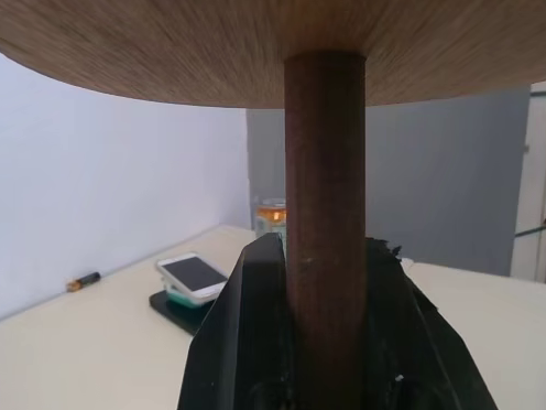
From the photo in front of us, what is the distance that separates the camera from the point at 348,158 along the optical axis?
6.6cm

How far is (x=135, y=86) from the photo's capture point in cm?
9.3

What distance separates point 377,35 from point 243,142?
0.913 meters

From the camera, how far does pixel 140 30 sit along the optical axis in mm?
62

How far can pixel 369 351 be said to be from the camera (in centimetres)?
6.3

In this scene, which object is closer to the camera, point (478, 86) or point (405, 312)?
point (405, 312)

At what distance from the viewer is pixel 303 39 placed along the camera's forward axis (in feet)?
0.210

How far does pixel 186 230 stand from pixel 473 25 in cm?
80.4

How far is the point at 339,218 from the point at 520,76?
0.054 metres

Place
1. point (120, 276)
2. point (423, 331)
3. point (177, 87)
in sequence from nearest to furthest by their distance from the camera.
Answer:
point (423, 331) < point (177, 87) < point (120, 276)

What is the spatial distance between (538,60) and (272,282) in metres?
0.061

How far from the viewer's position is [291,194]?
68 mm

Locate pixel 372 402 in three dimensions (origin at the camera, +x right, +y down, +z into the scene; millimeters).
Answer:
(14, 28, 60)

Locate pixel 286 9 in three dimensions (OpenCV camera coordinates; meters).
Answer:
(0.002, -0.025, 0.056)

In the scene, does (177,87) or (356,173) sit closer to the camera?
(356,173)

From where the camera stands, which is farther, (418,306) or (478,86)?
(478,86)

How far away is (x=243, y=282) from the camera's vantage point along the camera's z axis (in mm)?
72

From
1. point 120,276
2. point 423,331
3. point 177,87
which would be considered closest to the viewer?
point 423,331

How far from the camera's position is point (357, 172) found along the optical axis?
67 millimetres

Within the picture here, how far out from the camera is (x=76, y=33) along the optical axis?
0.062 m

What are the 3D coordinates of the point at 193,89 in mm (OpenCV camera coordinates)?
(-18, -26, 97)

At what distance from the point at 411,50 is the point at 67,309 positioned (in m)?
0.621
